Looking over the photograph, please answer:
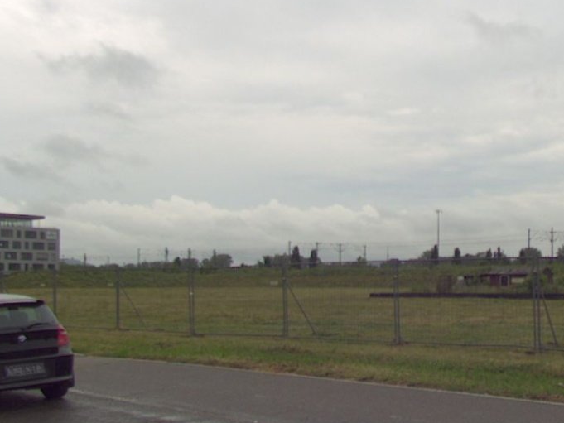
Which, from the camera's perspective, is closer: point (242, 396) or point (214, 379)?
point (242, 396)

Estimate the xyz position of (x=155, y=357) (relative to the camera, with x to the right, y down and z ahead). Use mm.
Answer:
(-2546, 2912, 17075)

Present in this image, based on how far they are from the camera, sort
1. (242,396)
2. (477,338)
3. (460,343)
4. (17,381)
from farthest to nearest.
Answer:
1. (477,338)
2. (460,343)
3. (242,396)
4. (17,381)

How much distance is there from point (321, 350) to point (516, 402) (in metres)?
7.64

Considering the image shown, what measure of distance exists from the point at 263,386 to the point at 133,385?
214 cm

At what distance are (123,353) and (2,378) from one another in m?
8.23

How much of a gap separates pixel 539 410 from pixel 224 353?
29.4ft

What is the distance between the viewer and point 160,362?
15.9 meters

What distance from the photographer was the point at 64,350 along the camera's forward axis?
35.9 feet

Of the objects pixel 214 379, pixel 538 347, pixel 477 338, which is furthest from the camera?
pixel 477 338

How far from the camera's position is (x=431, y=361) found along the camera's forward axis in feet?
47.9

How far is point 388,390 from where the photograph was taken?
11290 mm

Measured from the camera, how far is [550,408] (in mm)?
9358

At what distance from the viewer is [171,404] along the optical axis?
35.9ft

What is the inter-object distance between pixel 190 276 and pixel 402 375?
36.7ft

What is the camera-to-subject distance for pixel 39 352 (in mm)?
10519

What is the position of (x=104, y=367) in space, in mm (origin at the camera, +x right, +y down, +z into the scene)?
(-3303, 2882, 15948)

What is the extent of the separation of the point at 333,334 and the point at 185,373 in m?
11.0

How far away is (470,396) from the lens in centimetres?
1049

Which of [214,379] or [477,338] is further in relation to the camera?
[477,338]

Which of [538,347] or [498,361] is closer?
[498,361]

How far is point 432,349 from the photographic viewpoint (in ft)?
57.9

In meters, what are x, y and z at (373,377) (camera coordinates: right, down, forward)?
(1.38, 2.43, 12.17)
